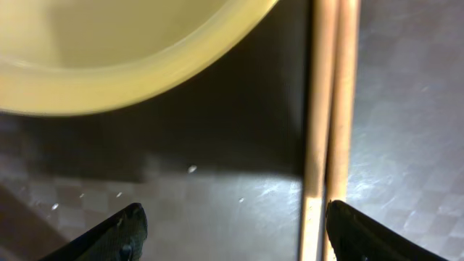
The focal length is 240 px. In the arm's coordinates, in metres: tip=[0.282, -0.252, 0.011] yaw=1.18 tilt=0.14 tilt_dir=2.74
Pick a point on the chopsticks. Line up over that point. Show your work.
Chopsticks: at (330, 109)
Spot straight below the gripper: (231, 189)
Offset right in the image ≈ 0.042 m
Offset up in the image ≈ 0.041 m
Image right, in the arm's axes = (cos(yaw), sin(yaw)) = (cos(1.18), sin(1.18)) = (0.381, 0.925)
Image up, in the arm's axes = (-sin(yaw), cos(yaw)) = (-0.925, 0.381)
Move = offset right * image right + offset up * image up = 0.042 * (0.381, 0.925) + 0.041 * (-0.925, 0.381) = (-0.022, 0.054) m
New position = tip + move = (0.282, -0.252) + (-0.022, 0.054) = (0.260, -0.198) m
Length of the move = sqrt((-0.022)^2 + 0.054^2) = 0.058 m
Lined up before the move (within 0.02 m)? 0.058 >= 0.02, so no
